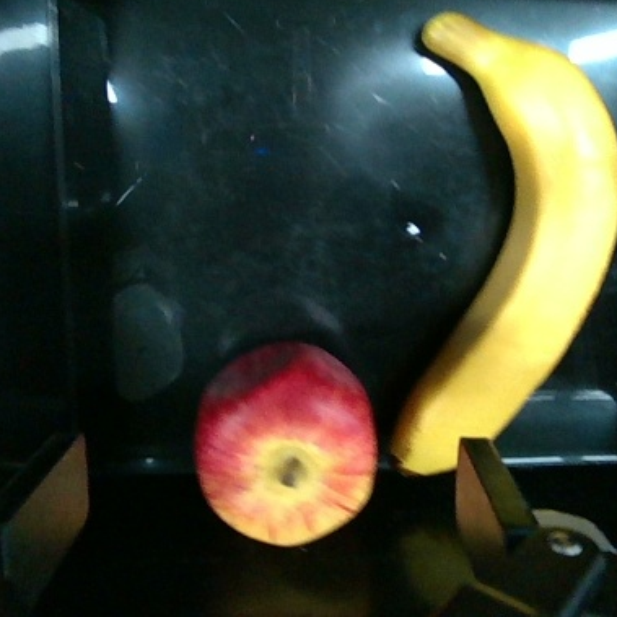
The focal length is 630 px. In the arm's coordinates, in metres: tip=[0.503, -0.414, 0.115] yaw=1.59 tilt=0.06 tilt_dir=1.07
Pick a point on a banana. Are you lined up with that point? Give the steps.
Banana: pixel (528, 259)
Going straight down, the gripper lands at: (273, 392)
Gap right in the picture ~ 0.099 m
Gap up in the picture ~ 0.041 m
Picture right, in the arm's axes = (cos(yaw), sin(yaw)) = (cos(1.59), sin(1.59)) = (-0.019, 1.000)
Picture up, in the arm's axes = (-sin(yaw), cos(yaw)) = (-1.000, -0.019)
Move = gap right * picture right + gap up * picture up = 0.099 * (-0.019, 1.000) + 0.041 * (-1.000, -0.019) = (-0.043, 0.098) m
Target = tip + move = (0.503, -0.414) + (-0.043, 0.098) = (0.460, -0.316) m
Distance to move = sqrt((-0.043)**2 + 0.098**2) = 0.107 m
Lined up (within 0.02 m)? 0.107 >= 0.02, so no
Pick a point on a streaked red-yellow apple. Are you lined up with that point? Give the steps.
Streaked red-yellow apple: pixel (285, 445)
Going straight down, the gripper lands at: (273, 392)
Gap right in the picture ~ 0.004 m
Gap up in the picture ~ -0.018 m
Picture right, in the arm's axes = (cos(yaw), sin(yaw)) = (cos(1.59), sin(1.59)) = (-0.019, 1.000)
Picture up, in the arm's axes = (-sin(yaw), cos(yaw)) = (-1.000, -0.019)
Move = gap right * picture right + gap up * picture up = 0.004 * (-0.019, 1.000) + (-0.018) * (-1.000, -0.019) = (0.018, 0.004) m
Target = tip + move = (0.503, -0.414) + (0.018, 0.004) = (0.521, -0.410) m
Distance to move = sqrt(0.018**2 + 0.004**2) = 0.018 m
Lined up (within 0.02 m)? 0.018 < 0.02, so yes
